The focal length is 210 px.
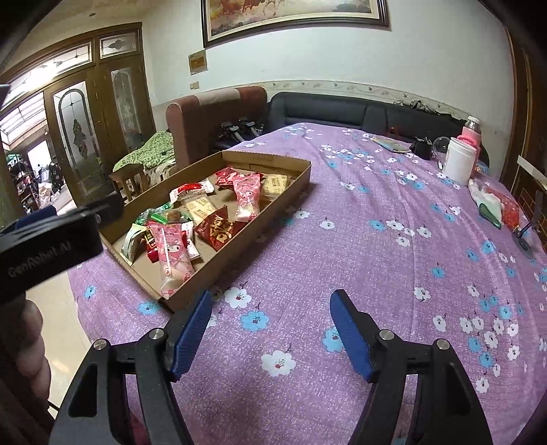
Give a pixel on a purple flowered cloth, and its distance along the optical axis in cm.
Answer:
(342, 240), 24.5 cm

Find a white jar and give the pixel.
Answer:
[459,164]

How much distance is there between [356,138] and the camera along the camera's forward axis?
1.965 feet

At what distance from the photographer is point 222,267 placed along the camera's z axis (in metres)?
0.202

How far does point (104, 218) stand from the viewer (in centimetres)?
10.1

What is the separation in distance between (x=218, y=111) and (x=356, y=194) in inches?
54.81

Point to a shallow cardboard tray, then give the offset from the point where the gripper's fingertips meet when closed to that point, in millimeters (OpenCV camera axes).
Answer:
(273, 202), offset (3, -77, 120)

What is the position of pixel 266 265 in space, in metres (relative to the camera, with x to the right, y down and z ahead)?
(-0.005, 0.031, 0.222)

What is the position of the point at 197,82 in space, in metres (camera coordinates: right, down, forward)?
(-0.899, -1.882, 1.949)

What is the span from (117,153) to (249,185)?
10.383ft

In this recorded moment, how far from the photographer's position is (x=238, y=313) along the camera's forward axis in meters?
0.178

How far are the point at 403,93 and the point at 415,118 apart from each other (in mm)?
283

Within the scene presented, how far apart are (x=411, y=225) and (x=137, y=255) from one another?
1.265ft

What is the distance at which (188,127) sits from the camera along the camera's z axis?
3.903 ft

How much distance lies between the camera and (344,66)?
1.221 metres

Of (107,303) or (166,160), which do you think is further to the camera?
(166,160)

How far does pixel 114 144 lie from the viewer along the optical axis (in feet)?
7.098

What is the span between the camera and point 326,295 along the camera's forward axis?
188mm

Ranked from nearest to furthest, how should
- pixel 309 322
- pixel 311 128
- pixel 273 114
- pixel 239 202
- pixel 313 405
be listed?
pixel 313 405, pixel 309 322, pixel 239 202, pixel 311 128, pixel 273 114

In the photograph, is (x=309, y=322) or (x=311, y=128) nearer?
(x=309, y=322)
